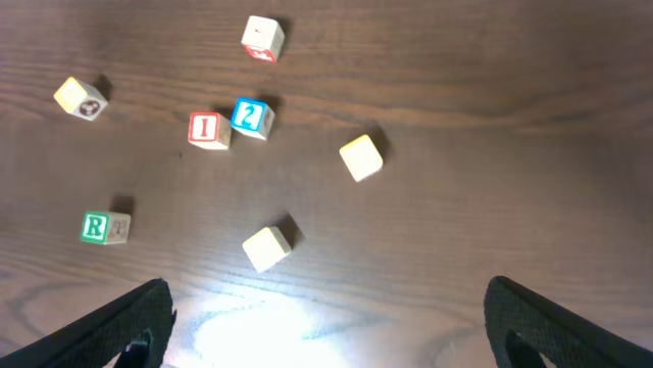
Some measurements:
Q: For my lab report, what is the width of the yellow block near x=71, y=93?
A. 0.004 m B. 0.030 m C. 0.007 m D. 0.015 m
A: B.
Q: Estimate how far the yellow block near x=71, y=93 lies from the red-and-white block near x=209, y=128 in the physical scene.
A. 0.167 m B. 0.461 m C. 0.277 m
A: A.
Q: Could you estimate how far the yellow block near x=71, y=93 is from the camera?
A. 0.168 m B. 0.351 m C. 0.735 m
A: B.
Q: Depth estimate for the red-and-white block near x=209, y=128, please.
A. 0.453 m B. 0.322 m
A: B.
